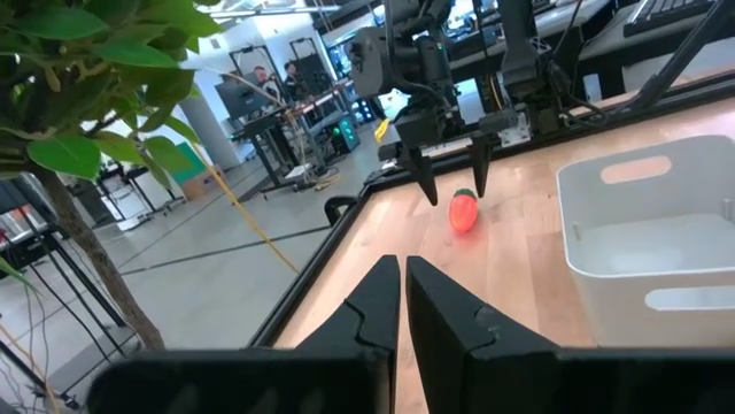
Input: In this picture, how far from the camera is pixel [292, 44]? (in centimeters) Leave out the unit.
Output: 489.6
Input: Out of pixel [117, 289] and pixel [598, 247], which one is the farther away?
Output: pixel [598, 247]
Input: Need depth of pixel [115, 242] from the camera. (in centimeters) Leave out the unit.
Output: 531.6
